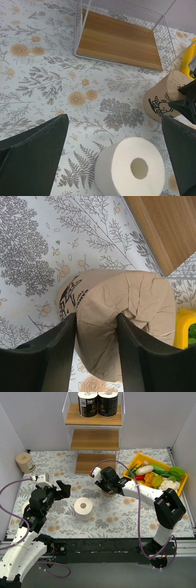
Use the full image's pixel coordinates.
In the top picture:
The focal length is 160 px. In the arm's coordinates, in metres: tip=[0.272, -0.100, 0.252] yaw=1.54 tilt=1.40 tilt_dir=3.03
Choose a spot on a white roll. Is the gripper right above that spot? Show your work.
White roll: pixel (131, 169)
Where the gripper would land: (70, 157)
Error right in the picture ~ 0.097 m
Error up in the picture ~ -0.028 m
Picture right, in the arm's axes = (cos(yaw), sin(yaw)) = (cos(1.54), sin(1.54)) = (0.031, 1.000)
Picture up, in the arm's axes = (-sin(yaw), cos(yaw)) = (-1.000, 0.031)
Move = error right * picture right + error up * picture up = 0.097 * (0.031, 1.000) + (-0.028) * (-1.000, 0.031) = (0.031, 0.096) m
New position = tip + move = (0.272, -0.100) + (0.031, 0.096) = (0.303, -0.004) m
Length of the move = sqrt(0.031**2 + 0.096**2) = 0.101 m
Lined up (within 0.02 m)? 0.101 >= 0.02, so no
